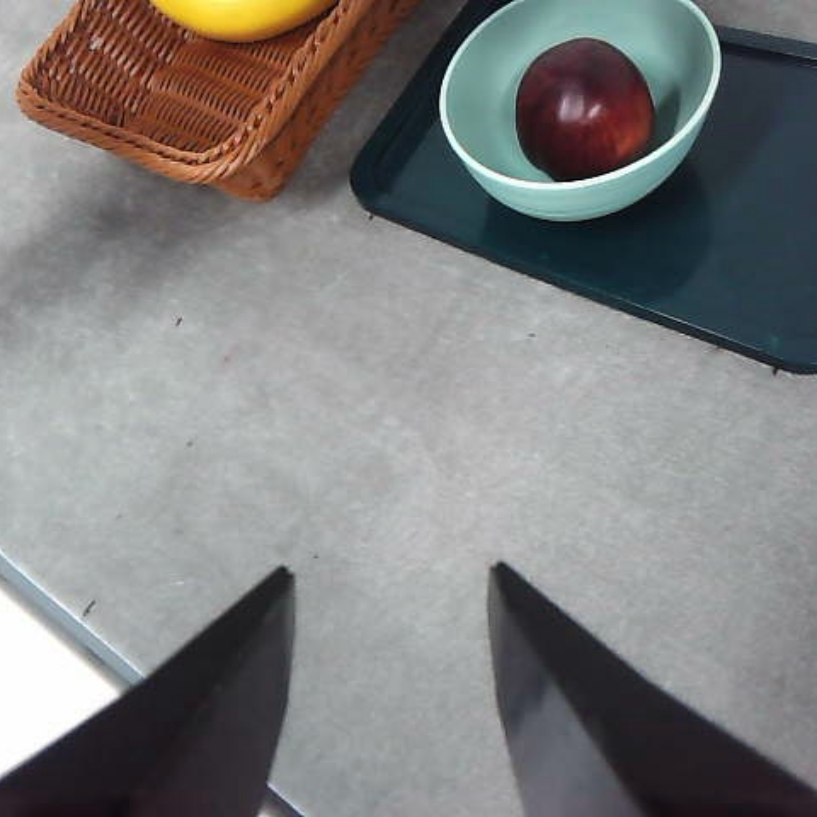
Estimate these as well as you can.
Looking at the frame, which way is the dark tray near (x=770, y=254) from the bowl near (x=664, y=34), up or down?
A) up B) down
B
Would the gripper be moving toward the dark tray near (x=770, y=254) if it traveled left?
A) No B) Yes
A
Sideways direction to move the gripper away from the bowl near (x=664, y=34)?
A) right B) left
B
